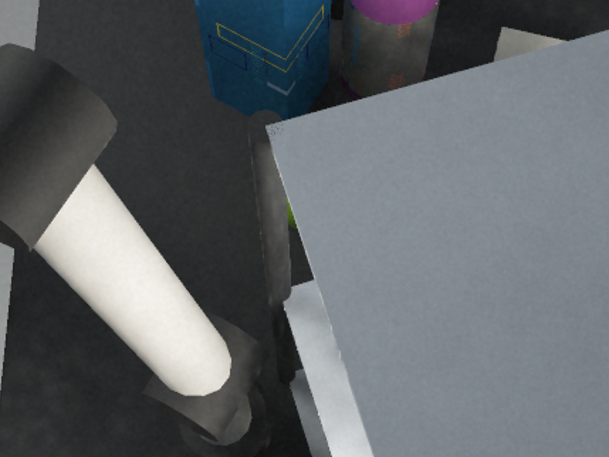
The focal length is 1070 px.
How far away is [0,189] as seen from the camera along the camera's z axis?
36.7 centimetres

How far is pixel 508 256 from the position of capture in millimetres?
376

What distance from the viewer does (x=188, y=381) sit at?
0.568m

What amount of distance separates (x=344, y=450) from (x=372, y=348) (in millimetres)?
205

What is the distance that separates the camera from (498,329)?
367 mm

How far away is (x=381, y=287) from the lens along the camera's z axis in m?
0.372

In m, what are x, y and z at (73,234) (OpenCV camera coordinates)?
(-0.090, 0.002, 0.419)

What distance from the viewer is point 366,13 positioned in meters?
0.734

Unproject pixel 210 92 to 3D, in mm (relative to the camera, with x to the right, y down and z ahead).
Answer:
(-76, -110, 865)

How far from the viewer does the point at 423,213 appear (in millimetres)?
382

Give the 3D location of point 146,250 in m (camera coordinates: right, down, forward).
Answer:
(-0.069, 0.010, 0.472)

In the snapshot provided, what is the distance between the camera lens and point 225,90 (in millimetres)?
837

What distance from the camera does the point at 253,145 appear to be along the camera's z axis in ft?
1.308
